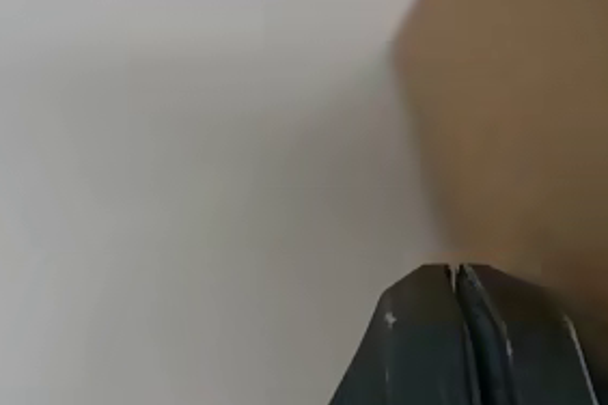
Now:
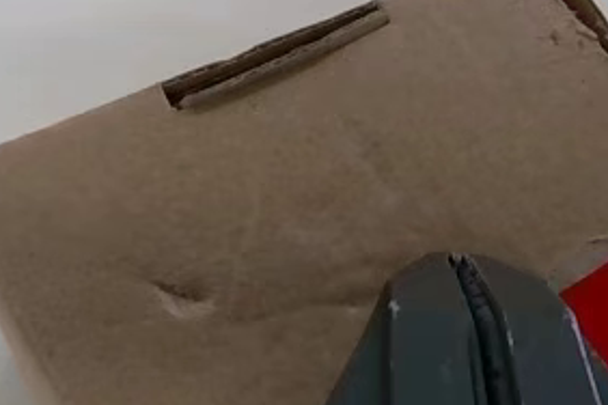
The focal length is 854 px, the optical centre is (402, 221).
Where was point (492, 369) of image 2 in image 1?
on the gripper
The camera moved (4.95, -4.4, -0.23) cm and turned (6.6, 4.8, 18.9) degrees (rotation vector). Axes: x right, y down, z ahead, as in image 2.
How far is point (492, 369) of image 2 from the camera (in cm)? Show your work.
Match in image 1: it moves with the camera, so can't triangulate
Depth ≈ 7.4 cm
